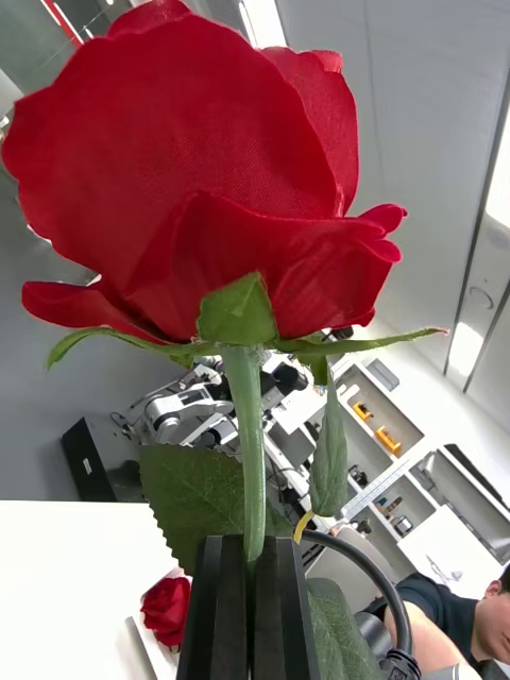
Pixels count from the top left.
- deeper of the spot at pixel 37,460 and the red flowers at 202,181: The spot at pixel 37,460.
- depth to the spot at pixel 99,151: 0.08 m.
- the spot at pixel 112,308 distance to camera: 0.10 m.
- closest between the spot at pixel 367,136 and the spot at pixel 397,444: The spot at pixel 367,136.
